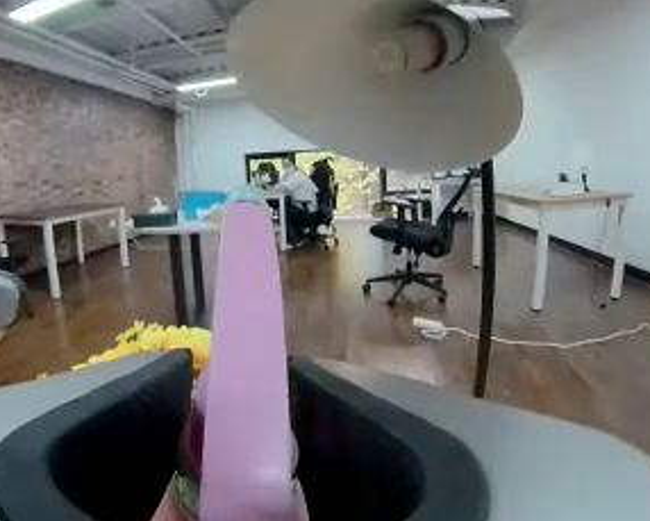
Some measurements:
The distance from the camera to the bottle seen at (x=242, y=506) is 7 cm.
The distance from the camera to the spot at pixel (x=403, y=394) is 8 cm.
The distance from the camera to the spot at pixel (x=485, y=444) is 6 cm.
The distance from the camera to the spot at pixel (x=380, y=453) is 7 cm.
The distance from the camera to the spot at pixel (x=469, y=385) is 247 cm.
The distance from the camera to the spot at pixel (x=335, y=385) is 8 cm.
